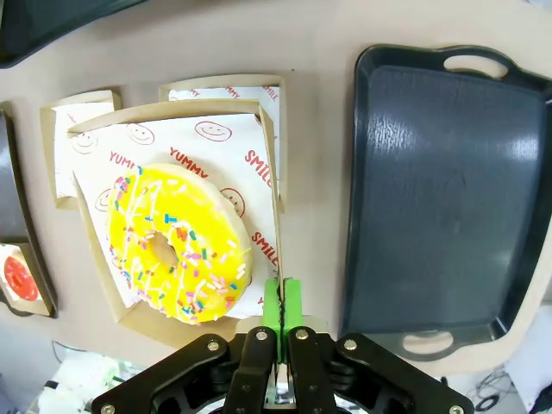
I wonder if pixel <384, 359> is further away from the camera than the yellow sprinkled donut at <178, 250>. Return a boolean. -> False
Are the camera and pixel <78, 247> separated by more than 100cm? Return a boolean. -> False
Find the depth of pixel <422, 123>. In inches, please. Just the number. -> 12.0
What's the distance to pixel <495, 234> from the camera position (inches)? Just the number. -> 13.6
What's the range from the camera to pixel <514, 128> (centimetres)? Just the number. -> 29.2
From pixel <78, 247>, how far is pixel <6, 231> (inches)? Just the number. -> 7.7
